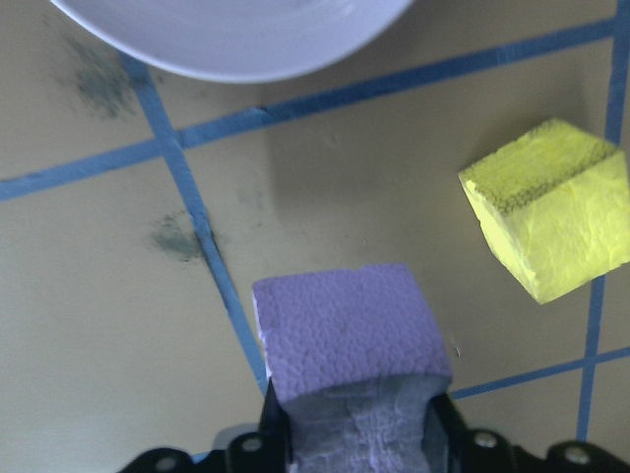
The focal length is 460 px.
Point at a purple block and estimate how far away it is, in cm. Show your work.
Pixel: (338, 327)
Edges: (263, 342), (432, 317)
Apparent size = sqrt((432 - 263)**2 + (342 - 317)**2) = 171 px
Real size ~ 5.5 cm
Distance from the camera = focal length * real size / apparent size = 460 * 5.5 / 171 = 14.8 cm
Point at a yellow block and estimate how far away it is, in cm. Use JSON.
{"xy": [549, 196], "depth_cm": 20.6}
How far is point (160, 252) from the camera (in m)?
0.263
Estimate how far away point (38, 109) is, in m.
0.219
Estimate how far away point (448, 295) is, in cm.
30.1
